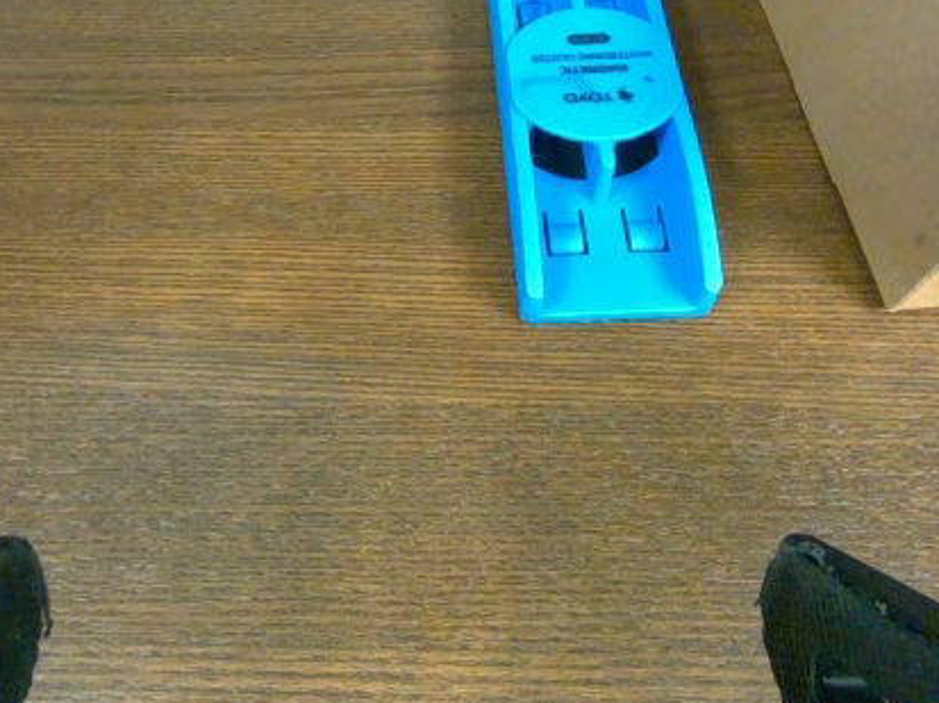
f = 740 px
Robot, is the blue case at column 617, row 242 under 0.07 m from your finger tips? (yes/no)
Answer:
No
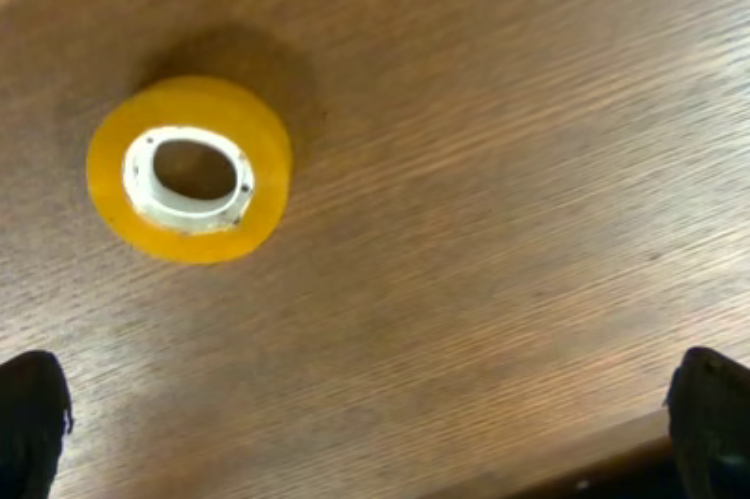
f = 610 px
Robot, is the tape roll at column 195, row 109 under 0.05 m from your finger tips? (yes/no)
Answer:
No
